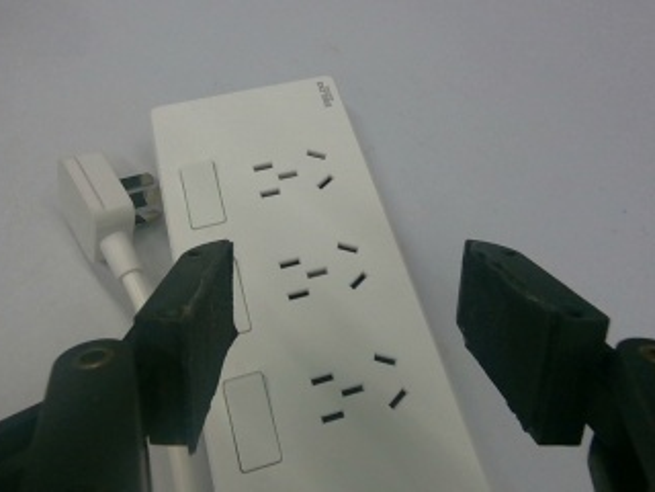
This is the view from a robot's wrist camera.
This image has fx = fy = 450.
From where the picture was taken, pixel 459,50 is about 25 cm away.
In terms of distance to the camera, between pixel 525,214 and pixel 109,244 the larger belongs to pixel 525,214.
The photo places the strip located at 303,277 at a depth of 17 cm.
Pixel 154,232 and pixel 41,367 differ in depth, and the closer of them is pixel 41,367.
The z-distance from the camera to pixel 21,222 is 19 cm.
